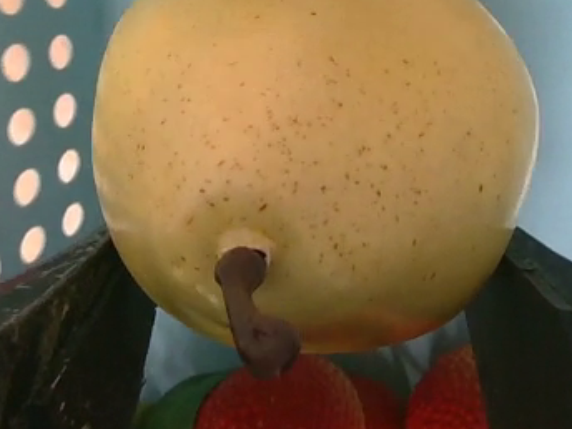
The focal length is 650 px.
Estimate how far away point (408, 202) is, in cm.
9.0
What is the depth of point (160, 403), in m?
0.175
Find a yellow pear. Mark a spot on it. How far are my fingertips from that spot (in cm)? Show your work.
Where the fingertips would meet: pixel (316, 208), depth: about 14.9 cm
Yellow pear: pixel (316, 115), depth: about 8.7 cm
Forward = object depth - fingertip depth = 8.7 - 14.9 = -6.2 cm
Right of the fingertips: about 0.2 cm
Down from the fingertips: about -2.1 cm
Distance = sqrt(forward^2 + right^2 + down^2) = sqrt((-6.2)^2 + 0.2^2 + (-2.1)^2) = 6.5 cm
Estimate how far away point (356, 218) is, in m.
0.088
